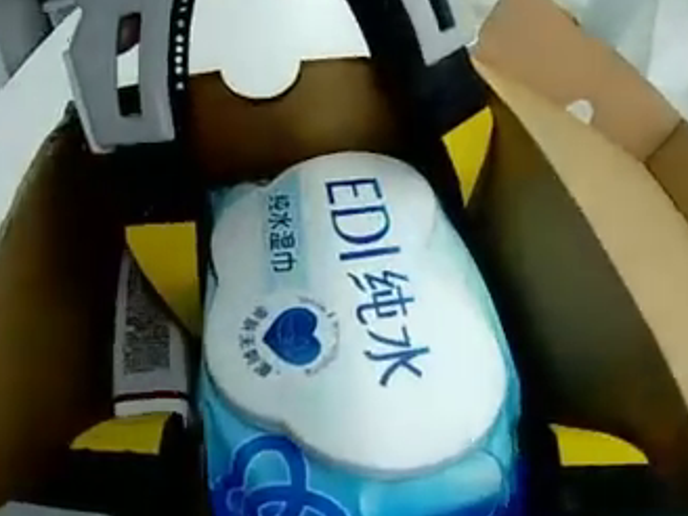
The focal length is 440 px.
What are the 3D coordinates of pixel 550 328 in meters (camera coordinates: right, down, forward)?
(0.057, 0.021, 0.112)

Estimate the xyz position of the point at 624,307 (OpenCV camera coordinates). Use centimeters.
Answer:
(6.3, 1.3, 8.5)

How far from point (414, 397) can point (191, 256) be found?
7.1cm

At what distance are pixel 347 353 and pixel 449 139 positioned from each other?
7.4 centimetres

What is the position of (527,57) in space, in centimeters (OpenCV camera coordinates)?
(7.5, -8.0, 15.5)

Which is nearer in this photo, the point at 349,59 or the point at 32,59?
the point at 349,59

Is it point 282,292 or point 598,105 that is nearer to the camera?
point 282,292

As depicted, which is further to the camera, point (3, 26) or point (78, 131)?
point (3, 26)

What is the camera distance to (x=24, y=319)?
0.100 metres

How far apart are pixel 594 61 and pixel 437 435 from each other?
0.567 ft

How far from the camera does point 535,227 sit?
0.118m

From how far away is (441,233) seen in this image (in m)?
0.135

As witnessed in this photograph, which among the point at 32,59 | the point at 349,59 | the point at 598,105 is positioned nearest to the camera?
the point at 349,59

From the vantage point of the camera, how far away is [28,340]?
0.101m

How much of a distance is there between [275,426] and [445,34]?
0.115m

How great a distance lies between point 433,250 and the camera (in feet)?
0.420

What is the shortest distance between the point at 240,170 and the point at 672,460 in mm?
168

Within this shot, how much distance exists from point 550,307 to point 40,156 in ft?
0.532

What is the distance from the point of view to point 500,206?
0.448 feet

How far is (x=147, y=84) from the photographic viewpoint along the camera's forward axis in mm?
95

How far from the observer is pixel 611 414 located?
8.8 cm

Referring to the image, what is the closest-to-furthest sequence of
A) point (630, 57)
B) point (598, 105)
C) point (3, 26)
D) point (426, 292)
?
point (426, 292)
point (598, 105)
point (630, 57)
point (3, 26)

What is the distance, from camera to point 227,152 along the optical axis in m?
0.162
